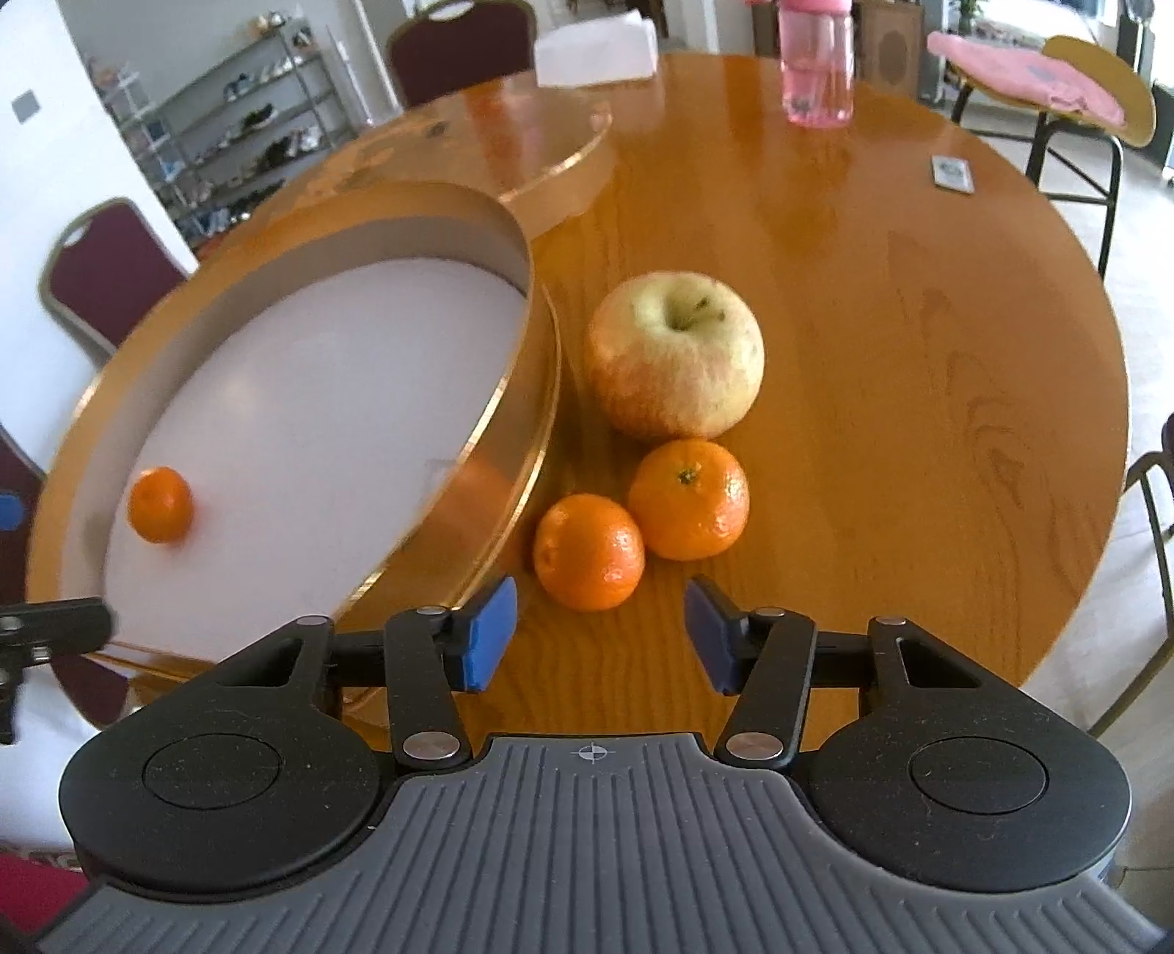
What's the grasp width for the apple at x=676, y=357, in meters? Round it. 0.07 m
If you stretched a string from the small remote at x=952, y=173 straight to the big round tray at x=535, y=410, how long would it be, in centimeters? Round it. 45 cm
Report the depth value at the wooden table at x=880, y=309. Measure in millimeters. 287 mm
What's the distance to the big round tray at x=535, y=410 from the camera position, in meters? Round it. 0.20 m
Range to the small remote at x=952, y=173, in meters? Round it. 0.37 m
